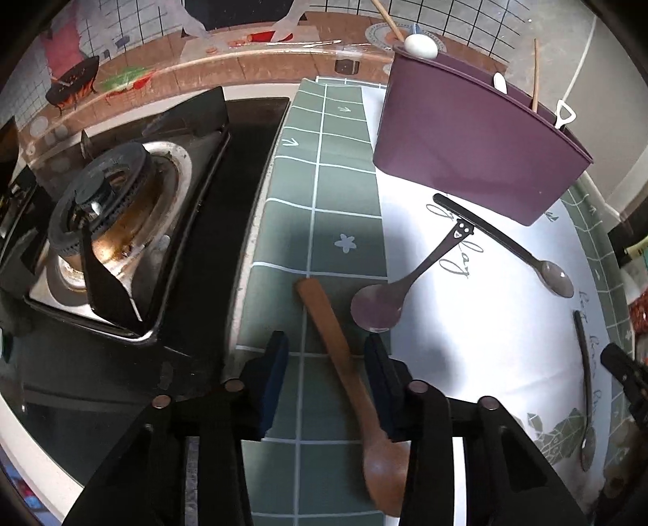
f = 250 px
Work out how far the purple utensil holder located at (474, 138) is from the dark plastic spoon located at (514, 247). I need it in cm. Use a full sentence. Measured point to point, the purple utensil holder located at (474, 138) and the dark plastic spoon located at (514, 247) are 9.9 cm apart.
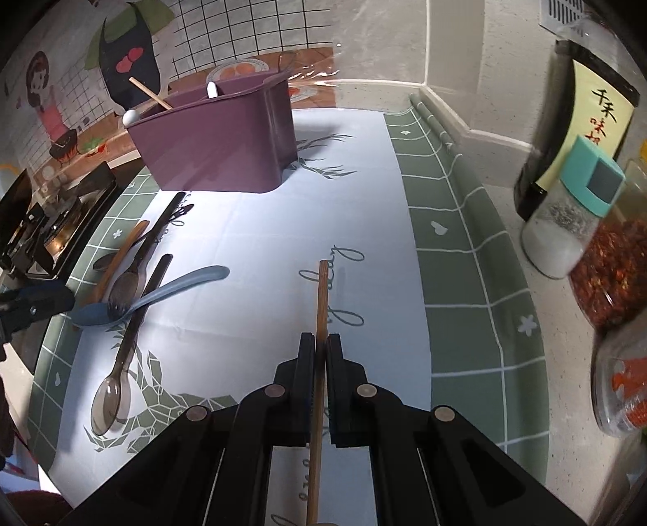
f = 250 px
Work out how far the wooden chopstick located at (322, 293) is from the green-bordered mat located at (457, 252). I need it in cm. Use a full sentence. Measured point to point, the wooden chopstick located at (322, 293) and the green-bordered mat located at (457, 252) are 11.2 cm apart.
